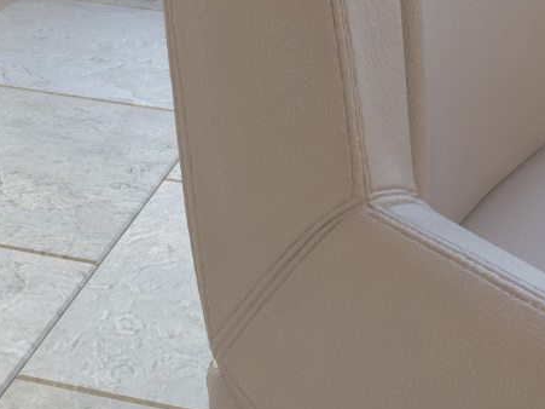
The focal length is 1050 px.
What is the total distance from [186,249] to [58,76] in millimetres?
863

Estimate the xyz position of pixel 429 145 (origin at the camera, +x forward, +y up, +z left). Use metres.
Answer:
(0.82, 0.04, -0.11)

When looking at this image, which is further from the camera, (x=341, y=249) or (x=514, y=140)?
(x=514, y=140)

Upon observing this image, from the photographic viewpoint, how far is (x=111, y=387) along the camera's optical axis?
1.37 meters

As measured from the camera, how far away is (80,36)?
9.00ft

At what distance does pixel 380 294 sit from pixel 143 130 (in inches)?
63.6

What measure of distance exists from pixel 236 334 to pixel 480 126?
1.07ft

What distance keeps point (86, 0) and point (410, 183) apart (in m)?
2.40

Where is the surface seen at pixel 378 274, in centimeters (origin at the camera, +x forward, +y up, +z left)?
(65, -4, -6)

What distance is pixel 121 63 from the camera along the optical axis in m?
2.58

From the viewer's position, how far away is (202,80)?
2.45 feet

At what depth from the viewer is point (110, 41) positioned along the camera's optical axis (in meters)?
2.73

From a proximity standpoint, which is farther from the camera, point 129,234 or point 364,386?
point 129,234

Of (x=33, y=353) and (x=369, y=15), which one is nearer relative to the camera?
(x=369, y=15)

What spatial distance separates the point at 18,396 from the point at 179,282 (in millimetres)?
389

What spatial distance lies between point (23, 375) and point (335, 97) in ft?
2.73

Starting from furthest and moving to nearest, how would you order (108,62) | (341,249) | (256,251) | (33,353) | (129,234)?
(108,62) > (129,234) > (33,353) > (256,251) > (341,249)

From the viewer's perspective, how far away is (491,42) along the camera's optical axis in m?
0.97

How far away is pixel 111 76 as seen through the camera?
2496 mm

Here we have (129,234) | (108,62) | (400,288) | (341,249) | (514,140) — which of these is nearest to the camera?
(400,288)

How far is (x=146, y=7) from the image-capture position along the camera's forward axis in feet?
9.89

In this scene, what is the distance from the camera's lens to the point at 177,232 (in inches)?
71.2

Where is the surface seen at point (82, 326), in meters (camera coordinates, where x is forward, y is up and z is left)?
(1.51, -0.17, 0.27)
